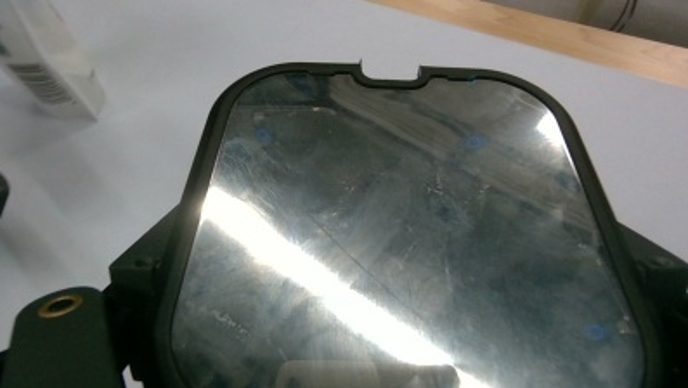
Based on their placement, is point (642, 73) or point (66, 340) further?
point (642, 73)

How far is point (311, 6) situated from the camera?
34.9 centimetres

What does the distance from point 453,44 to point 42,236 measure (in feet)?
1.000

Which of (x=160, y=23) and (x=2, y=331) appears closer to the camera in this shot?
(x=2, y=331)

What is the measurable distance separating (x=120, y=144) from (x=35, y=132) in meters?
0.072

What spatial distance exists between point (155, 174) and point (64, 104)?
0.324 ft

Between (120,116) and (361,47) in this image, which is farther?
(361,47)

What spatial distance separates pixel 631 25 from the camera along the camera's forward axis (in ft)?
4.276

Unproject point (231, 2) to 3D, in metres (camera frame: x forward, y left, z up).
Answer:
(0.365, 0.110, 0.187)

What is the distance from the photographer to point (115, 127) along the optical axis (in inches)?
10.39

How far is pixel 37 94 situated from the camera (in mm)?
260

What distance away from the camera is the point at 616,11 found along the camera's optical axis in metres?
1.309

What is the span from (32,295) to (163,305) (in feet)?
0.579

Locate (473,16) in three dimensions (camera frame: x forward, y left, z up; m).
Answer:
(0.355, -0.124, 0.170)

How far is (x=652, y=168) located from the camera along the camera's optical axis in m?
0.209

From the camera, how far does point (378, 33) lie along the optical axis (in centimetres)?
31.1

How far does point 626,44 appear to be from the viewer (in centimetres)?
31.1
